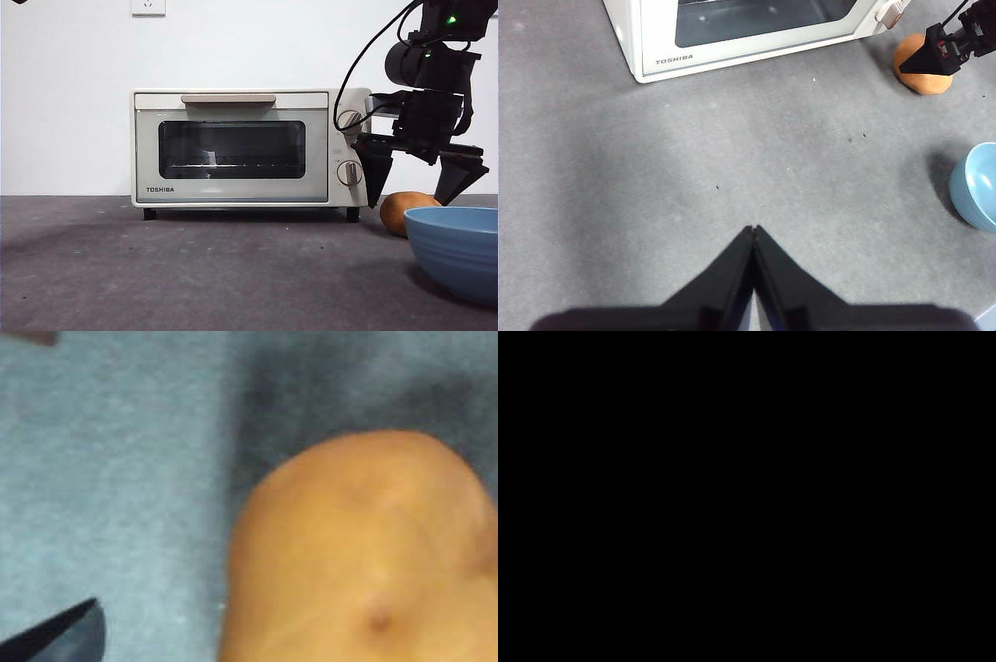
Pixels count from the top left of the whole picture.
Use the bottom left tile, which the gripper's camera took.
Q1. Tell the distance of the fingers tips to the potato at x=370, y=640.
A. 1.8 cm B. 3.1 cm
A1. B

